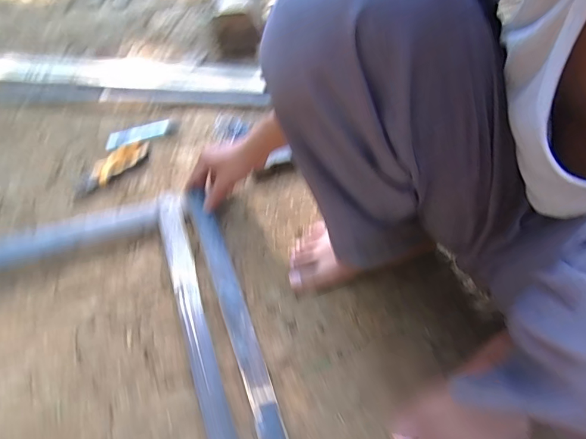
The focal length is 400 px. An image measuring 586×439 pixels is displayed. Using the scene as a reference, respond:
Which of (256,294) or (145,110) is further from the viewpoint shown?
(145,110)

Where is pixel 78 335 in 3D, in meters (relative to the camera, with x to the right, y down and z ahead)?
(-0.297, 0.161, 0.550)

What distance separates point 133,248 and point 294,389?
33.7cm

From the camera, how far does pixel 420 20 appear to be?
22.1cm

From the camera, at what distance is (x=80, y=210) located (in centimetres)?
67.9

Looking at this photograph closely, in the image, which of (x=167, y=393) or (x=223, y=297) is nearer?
(x=167, y=393)

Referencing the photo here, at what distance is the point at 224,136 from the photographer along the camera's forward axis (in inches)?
32.74

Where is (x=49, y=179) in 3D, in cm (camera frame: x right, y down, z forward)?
(-46.4, -7.6, 75.7)

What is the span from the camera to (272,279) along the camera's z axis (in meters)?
0.593

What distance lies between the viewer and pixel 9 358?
0.525 metres

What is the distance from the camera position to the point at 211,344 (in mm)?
532

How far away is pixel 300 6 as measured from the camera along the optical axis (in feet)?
0.766

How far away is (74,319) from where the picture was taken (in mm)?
567

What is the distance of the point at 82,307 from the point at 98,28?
0.931m

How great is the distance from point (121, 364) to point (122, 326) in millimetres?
56

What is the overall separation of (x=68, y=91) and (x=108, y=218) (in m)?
0.439

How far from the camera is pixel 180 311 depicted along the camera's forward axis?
1.778 ft

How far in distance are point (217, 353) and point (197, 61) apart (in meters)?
0.763

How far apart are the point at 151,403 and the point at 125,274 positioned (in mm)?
203

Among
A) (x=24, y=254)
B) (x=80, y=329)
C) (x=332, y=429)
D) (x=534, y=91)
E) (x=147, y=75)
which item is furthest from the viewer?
(x=147, y=75)

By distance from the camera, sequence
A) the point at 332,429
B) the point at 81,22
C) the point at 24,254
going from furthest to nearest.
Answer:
the point at 81,22, the point at 24,254, the point at 332,429

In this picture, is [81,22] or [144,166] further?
[81,22]

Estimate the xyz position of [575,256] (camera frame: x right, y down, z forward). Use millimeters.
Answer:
(147, 19, 206)
